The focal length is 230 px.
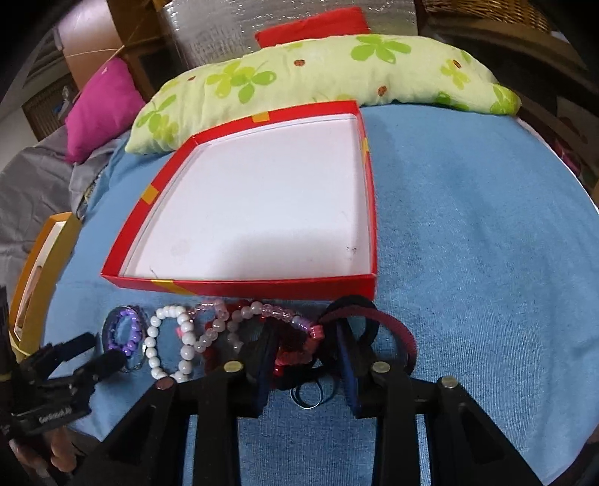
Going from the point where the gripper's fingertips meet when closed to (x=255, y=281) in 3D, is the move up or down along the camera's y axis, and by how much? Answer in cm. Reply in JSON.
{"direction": "up", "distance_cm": 2.7}

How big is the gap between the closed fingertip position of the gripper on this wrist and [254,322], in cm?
3.3

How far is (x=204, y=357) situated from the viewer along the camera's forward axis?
5.01 inches

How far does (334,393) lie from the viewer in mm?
109

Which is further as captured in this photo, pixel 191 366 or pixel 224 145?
pixel 224 145

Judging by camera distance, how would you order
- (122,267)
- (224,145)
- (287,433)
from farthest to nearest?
1. (224,145)
2. (122,267)
3. (287,433)

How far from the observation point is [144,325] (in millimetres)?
161

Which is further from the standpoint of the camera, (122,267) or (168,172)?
(168,172)

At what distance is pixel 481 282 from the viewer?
11.8 cm

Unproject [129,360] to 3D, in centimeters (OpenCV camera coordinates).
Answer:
(-15.5, 8.6, 14.6)

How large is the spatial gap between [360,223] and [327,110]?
202 millimetres

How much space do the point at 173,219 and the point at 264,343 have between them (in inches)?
7.93

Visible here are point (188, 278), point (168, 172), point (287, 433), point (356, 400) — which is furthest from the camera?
point (168, 172)

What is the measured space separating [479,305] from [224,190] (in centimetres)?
24.5

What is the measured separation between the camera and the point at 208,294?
0.495 ft

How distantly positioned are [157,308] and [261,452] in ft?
0.47

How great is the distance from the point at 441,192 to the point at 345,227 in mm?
97

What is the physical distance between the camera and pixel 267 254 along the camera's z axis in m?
0.16

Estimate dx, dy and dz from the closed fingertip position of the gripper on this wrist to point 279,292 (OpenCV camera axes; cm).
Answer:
(-1.5, -2.0, 0.1)

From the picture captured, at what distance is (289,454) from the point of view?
95 mm

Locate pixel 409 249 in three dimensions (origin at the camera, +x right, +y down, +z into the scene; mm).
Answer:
(71, -9, 143)

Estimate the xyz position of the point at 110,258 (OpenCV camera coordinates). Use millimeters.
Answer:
(-215, -5, 189)

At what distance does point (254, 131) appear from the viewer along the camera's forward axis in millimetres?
293

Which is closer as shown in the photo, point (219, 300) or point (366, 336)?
point (366, 336)

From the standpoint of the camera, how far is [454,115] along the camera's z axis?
0.25 metres

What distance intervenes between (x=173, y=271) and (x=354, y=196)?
0.549 ft

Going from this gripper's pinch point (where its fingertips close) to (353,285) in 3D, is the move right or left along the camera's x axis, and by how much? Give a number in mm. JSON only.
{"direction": "right", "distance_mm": 24}
